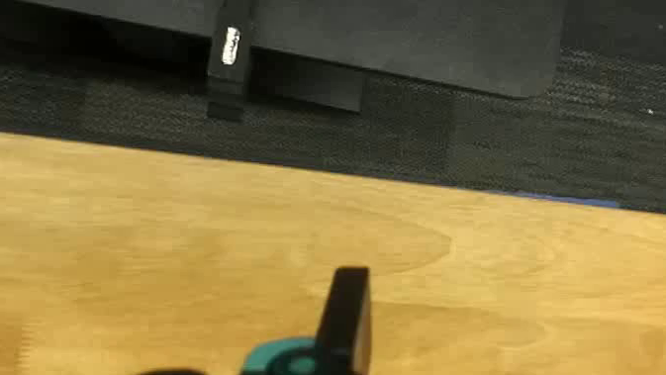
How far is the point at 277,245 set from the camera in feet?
1.429

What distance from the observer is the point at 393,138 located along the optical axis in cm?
132.5

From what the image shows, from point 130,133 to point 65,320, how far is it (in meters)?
0.884

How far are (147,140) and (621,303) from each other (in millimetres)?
967

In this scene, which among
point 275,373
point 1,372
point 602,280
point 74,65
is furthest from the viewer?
point 74,65

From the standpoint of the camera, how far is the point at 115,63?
4.158 ft

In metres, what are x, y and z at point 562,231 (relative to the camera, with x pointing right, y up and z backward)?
(0.148, -0.028, -0.454)

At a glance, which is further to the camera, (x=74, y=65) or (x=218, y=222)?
(x=74, y=65)

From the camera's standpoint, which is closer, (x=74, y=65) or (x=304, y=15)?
(x=304, y=15)

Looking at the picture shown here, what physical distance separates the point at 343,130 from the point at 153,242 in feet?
2.970

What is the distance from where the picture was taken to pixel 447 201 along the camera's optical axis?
44.9 cm

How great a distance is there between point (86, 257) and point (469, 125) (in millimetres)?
1013

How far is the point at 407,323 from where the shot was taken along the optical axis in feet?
1.458

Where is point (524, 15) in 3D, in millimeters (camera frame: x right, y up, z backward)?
(137, 123, -510)

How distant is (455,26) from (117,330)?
29.3 cm

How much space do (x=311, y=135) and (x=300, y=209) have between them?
0.877 metres

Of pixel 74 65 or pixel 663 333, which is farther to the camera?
pixel 74 65

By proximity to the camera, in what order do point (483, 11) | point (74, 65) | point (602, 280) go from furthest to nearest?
1. point (74, 65)
2. point (483, 11)
3. point (602, 280)

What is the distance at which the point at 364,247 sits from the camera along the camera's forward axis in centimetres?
44.1

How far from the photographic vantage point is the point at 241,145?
1294mm

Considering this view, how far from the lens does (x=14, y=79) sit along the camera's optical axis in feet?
4.106

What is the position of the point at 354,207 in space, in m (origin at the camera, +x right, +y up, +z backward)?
(0.014, -0.012, -0.441)

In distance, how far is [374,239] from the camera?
1.449 ft
